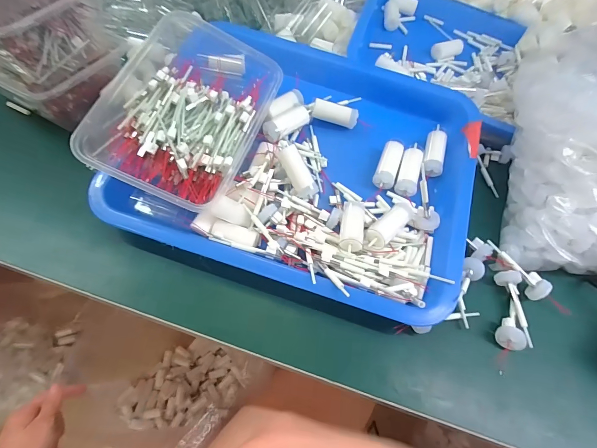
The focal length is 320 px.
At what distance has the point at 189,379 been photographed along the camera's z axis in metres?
0.855

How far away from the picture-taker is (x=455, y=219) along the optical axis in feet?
0.949

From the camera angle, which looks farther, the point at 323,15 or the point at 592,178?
the point at 323,15

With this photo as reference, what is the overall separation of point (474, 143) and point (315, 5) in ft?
0.928

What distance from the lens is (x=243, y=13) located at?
1.587 ft

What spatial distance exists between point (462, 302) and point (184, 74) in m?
0.326

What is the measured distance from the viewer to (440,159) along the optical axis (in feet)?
1.075

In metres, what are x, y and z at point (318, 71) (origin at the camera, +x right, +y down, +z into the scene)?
(0.023, -0.177, 0.371)

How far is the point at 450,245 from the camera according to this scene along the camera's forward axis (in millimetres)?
279

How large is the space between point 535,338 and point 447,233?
4.33 inches

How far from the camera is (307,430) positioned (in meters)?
0.178

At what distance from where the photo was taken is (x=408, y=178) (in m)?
0.323

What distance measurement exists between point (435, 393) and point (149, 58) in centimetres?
45.1

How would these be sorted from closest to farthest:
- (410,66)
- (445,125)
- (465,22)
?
(445,125)
(410,66)
(465,22)

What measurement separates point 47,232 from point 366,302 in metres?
0.288

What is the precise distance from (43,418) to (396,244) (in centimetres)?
43.4

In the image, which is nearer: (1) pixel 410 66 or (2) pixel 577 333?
(2) pixel 577 333

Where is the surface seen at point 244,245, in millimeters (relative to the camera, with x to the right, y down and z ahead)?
(-47, 19, 281)

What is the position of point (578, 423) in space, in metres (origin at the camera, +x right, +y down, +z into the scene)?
(0.213, 0.152, 0.244)

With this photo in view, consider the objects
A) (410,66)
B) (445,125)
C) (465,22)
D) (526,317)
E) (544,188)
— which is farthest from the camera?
(465,22)

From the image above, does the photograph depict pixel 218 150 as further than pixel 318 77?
No

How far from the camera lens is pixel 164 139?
0.273m

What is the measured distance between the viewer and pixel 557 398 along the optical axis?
25.0 centimetres
